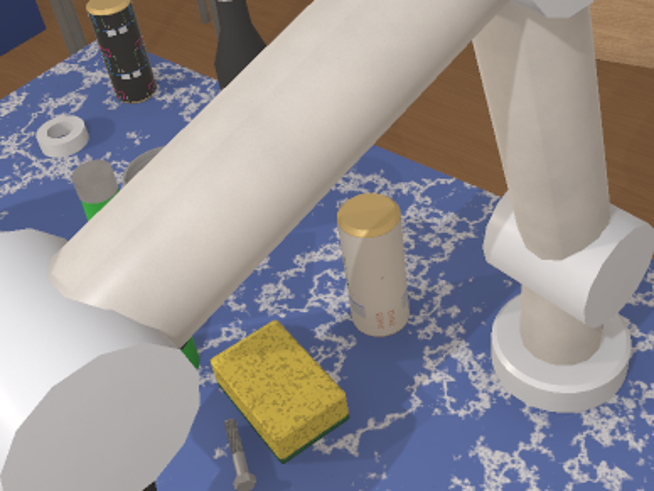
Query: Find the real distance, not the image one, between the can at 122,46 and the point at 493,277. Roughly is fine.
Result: Approx. 529 mm
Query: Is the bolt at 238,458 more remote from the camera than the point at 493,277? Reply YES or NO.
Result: NO
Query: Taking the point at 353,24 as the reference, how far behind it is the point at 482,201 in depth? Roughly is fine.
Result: Approx. 540 mm
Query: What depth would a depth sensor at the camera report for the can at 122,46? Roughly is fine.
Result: Approx. 1068 mm
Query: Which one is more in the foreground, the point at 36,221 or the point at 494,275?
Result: The point at 494,275
